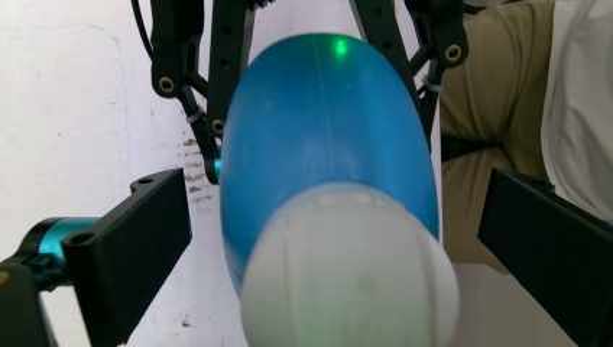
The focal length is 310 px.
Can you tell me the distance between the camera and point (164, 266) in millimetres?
86

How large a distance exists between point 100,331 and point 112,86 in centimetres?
30.0

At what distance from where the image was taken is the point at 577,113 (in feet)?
1.148

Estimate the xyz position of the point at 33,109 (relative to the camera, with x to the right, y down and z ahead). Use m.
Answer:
(-0.264, -0.062, 0.301)

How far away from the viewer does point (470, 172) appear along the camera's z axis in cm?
45.2

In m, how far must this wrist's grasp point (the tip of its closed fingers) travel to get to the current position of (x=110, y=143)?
0.278

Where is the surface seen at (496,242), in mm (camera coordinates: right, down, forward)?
(56, 20, 92)

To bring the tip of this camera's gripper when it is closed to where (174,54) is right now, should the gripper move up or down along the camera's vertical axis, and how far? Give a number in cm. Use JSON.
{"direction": "up", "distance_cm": 5.2}

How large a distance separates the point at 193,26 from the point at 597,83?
423 mm

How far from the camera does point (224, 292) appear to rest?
31.0cm

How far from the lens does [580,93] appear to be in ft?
1.151

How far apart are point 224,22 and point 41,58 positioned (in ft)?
0.986

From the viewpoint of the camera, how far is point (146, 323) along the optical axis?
0.312m

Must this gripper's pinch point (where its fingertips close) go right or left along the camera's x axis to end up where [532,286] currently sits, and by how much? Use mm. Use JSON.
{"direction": "right", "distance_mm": 48}

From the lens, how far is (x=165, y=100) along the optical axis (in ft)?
0.986

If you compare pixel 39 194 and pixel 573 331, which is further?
pixel 39 194

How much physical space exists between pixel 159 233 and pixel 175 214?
10 mm

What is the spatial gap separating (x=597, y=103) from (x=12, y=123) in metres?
0.600

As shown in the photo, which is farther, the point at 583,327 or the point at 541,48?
the point at 541,48

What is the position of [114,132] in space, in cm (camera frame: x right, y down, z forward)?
(-18.6, -4.0, 30.2)

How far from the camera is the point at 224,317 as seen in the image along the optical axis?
1.022 ft

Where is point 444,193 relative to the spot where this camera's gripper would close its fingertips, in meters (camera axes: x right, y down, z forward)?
(0.190, 0.021, 0.340)

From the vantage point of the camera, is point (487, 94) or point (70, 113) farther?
point (487, 94)

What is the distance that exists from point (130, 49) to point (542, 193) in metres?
0.340

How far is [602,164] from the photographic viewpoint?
1.090ft

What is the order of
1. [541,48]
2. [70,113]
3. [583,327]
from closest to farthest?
[583,327], [70,113], [541,48]

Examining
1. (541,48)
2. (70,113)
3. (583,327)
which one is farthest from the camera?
(541,48)
